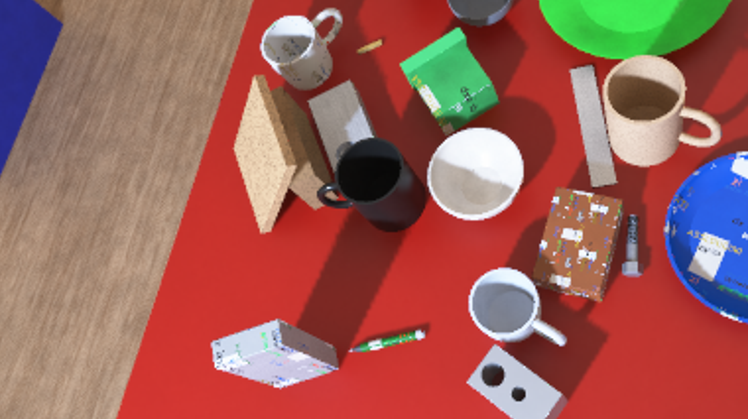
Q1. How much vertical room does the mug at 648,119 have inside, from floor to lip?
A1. 10.4 cm

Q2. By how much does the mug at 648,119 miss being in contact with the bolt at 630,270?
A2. 6.4 cm

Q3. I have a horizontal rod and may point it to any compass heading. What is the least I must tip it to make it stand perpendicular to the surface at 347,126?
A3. 90 deg

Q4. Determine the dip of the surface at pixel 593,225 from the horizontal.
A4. 0 deg

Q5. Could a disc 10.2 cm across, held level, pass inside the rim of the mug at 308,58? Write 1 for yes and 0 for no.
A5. 0

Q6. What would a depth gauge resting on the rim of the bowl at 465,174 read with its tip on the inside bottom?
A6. 4.2 cm

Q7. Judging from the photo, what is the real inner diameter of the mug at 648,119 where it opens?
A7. 7.2 cm

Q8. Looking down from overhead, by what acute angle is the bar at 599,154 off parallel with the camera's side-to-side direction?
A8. 86 deg

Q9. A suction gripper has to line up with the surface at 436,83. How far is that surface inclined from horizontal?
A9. 0 deg

